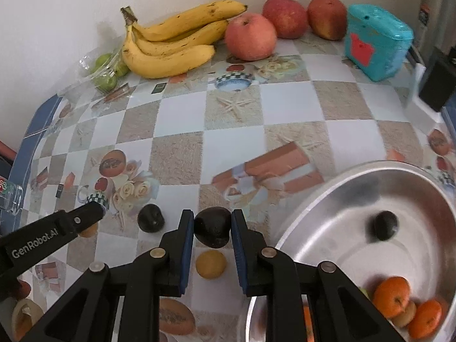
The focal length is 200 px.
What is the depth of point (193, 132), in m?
0.225
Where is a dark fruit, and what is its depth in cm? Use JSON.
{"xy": [211, 221], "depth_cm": 11.1}
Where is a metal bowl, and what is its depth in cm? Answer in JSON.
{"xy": [328, 226], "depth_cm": 14.0}
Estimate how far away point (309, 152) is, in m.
0.174
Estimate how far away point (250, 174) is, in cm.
18.6
